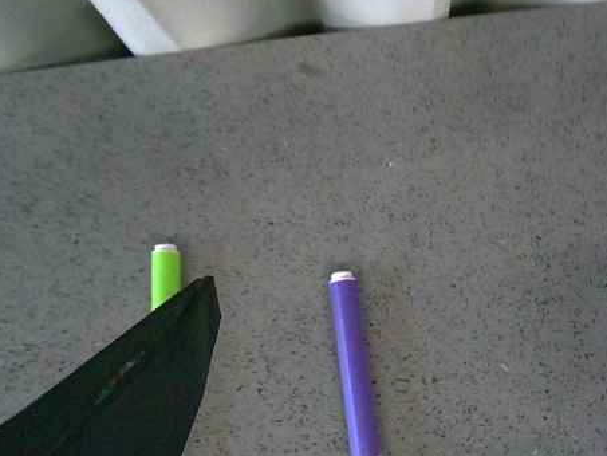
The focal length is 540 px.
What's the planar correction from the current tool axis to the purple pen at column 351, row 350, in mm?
The gripper should go 24 mm left and 149 mm down.
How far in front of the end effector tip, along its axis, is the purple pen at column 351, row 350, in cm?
About 12.6 cm along the axis.
